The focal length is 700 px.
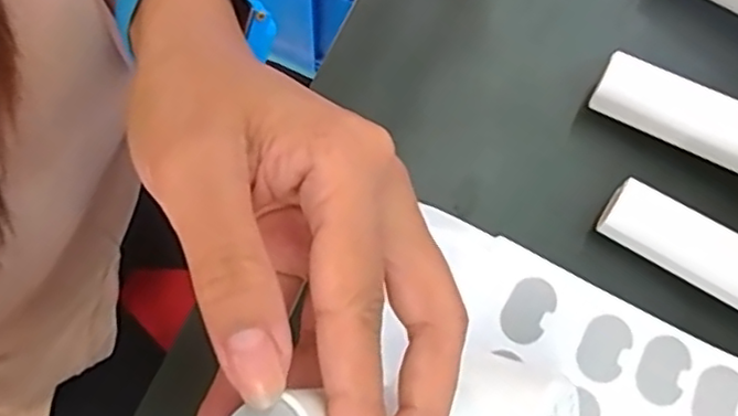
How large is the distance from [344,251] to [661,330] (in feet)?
0.668

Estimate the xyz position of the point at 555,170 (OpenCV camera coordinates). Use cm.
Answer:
(8.7, -1.8, 32.8)

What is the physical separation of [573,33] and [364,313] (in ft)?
0.794

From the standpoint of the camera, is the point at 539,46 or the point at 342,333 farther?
the point at 539,46

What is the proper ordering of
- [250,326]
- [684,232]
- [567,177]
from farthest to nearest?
[567,177], [684,232], [250,326]

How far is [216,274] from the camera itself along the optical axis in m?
0.157

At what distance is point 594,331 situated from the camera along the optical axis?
0.313 metres

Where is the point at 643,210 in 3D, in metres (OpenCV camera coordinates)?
(0.116, 0.000, 0.300)

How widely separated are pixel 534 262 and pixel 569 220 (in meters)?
0.026

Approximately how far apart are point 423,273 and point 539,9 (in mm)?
217

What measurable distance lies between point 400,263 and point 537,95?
0.607ft

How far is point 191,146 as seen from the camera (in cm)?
16.4

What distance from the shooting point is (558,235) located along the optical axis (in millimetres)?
321

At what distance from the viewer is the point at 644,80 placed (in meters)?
0.311

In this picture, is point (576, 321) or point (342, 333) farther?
point (576, 321)

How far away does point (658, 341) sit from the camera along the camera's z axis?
31.2 centimetres

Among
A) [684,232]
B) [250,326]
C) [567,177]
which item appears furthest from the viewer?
[567,177]

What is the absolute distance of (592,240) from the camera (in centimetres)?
32.0

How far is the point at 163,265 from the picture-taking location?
0.564 metres

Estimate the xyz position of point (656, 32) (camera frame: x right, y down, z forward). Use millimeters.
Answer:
(147, -90, 356)

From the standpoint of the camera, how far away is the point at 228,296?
15.6 centimetres

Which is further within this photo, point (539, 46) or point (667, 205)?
point (539, 46)
